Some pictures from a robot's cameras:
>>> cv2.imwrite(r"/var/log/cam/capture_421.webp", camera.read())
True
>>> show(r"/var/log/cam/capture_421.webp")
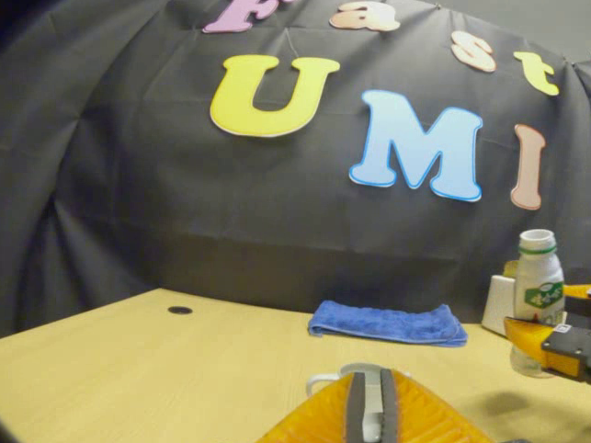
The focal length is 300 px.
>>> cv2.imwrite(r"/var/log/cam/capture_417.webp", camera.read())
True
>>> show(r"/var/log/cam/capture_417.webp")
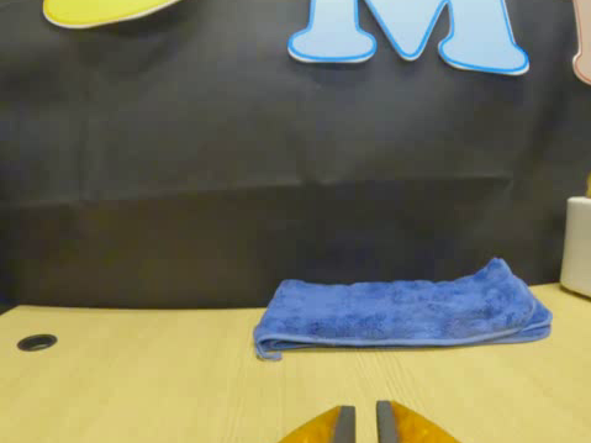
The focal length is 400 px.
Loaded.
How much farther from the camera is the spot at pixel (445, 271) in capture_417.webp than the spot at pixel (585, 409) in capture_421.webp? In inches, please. 15.3 in
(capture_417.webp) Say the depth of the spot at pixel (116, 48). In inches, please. 19.2 in
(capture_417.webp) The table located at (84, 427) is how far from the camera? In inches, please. 9.9 in
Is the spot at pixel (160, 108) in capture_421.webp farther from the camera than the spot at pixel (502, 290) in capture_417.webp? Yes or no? yes
